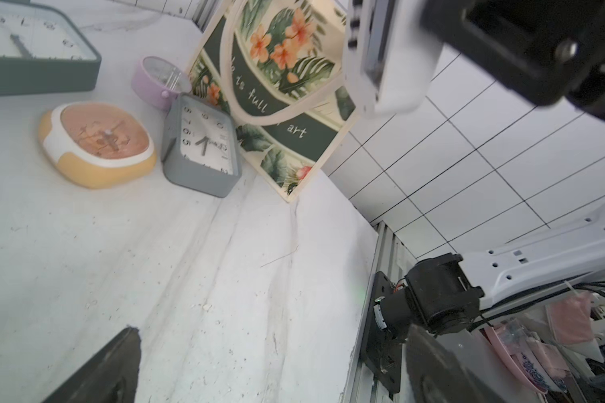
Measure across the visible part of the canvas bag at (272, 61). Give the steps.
Physical span ≈ 26.8 cm
Edges: (220, 6), (344, 135)
Span in pixels = sqrt((344 - 220)^2 + (135 - 6)^2) = 179 px
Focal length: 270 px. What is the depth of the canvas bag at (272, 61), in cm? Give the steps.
Distance from the camera = focal length * physical span / span in pixels = 270 * 26.8 / 179 = 40.4 cm
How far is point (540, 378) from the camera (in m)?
0.608
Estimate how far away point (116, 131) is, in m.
0.295
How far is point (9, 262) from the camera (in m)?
0.205
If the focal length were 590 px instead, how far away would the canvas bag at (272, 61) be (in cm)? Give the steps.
Distance from the camera = focal length * physical span / span in pixels = 590 * 26.8 / 179 = 88.3 cm
